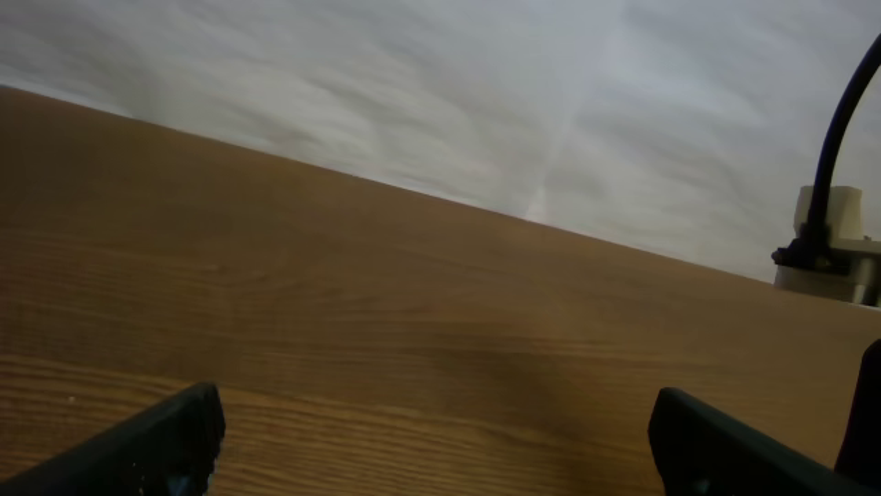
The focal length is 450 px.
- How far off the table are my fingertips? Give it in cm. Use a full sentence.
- The fingertips are 17.3 cm off the table.
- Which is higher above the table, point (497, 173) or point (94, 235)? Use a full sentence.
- The one that's higher is point (497, 173).
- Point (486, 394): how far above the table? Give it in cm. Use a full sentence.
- Relative to the table, the height of point (486, 394) is 0.0 cm.
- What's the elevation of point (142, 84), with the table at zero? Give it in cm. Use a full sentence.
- Point (142, 84) is 4.7 cm above the table.
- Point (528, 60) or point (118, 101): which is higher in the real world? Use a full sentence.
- The one that's higher is point (528, 60).
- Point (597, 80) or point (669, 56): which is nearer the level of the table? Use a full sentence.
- Of point (597, 80) and point (669, 56), point (597, 80) is lower.
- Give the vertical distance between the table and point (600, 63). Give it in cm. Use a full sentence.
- Relative to the table, the height of point (600, 63) is 23.4 cm.
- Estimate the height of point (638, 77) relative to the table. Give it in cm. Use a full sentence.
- Point (638, 77) is 23.4 cm above the table.
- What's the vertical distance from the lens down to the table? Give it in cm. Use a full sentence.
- The lens's height over the table is 24.9 cm.
